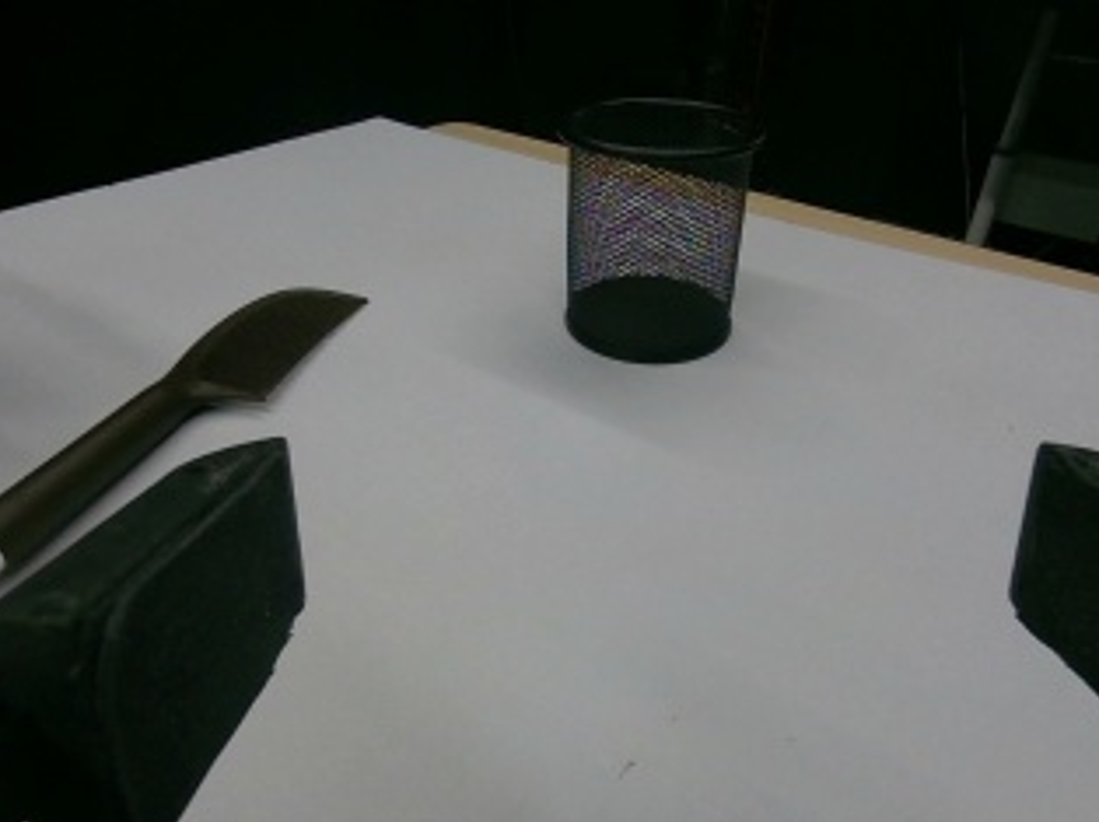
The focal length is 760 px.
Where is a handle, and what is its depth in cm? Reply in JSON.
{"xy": [8, 529], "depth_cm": 23.5}
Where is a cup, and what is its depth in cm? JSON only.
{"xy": [677, 197], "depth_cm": 30.9}
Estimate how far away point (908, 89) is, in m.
1.688
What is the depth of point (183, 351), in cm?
35.4
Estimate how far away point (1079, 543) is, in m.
0.079
